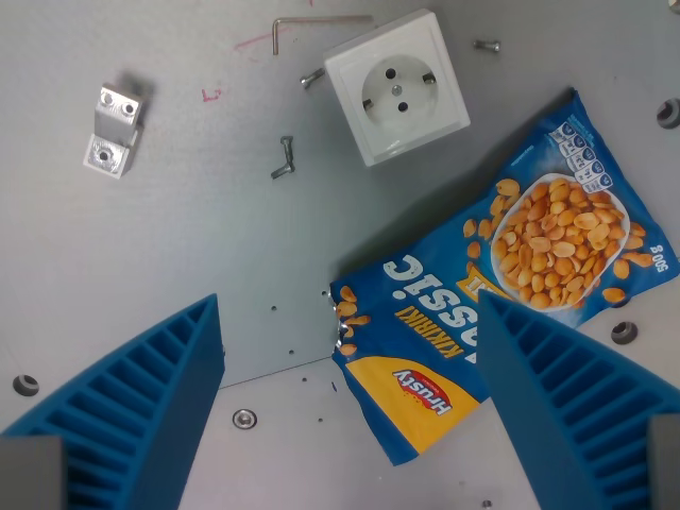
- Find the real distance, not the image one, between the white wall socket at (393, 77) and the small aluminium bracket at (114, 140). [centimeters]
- 13.7 centimeters
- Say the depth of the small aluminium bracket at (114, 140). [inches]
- 12.3 inches
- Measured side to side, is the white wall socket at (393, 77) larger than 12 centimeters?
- no
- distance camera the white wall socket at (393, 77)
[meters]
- 0.300 meters
